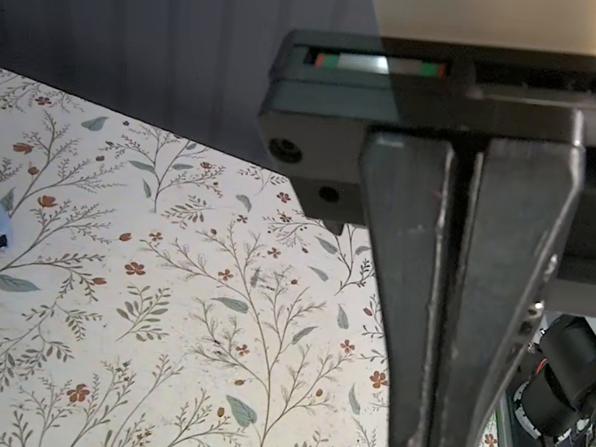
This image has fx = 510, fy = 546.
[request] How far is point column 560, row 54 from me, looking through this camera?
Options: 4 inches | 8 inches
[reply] 4 inches
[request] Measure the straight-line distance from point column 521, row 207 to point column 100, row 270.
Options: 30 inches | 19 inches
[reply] 19 inches
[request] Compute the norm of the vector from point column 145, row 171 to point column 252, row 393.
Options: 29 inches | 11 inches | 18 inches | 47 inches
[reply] 11 inches
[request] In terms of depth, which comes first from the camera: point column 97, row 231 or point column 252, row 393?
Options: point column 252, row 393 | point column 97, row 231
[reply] point column 252, row 393
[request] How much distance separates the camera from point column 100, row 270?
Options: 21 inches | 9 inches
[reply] 21 inches
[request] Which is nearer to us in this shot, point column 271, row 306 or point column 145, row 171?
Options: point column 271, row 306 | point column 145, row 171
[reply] point column 271, row 306
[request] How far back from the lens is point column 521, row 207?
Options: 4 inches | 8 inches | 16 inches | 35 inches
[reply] 4 inches
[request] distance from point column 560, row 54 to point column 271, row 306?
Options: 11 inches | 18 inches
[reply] 18 inches
